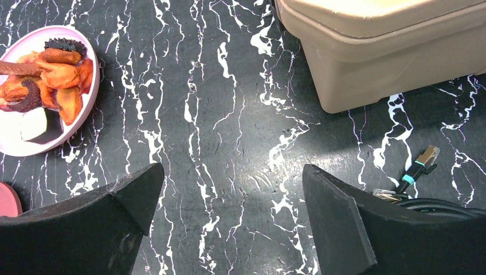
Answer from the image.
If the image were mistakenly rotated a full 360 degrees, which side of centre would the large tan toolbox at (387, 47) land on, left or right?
Right
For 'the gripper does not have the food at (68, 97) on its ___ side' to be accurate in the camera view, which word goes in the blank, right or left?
Right
